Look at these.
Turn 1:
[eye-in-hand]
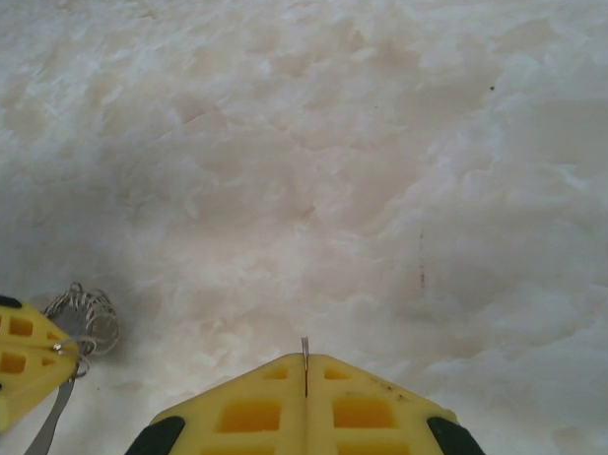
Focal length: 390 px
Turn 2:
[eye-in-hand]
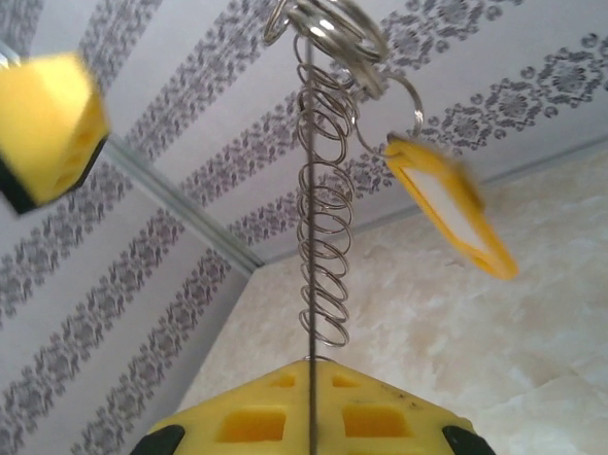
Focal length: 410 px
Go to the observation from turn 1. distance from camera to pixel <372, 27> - 29.1cm
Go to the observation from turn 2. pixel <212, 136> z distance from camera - 70.6cm
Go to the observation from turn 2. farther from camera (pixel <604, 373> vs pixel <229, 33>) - pixel <229, 33>
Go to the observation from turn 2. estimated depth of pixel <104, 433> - 67.7cm
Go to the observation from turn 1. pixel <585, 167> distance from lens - 20.0cm
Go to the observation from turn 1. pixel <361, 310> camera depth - 20.7cm
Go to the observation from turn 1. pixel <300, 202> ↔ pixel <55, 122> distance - 28.8cm
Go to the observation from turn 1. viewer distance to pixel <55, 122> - 37.8cm
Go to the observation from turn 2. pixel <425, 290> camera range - 46.8cm
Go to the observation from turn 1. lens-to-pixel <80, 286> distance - 27.8cm
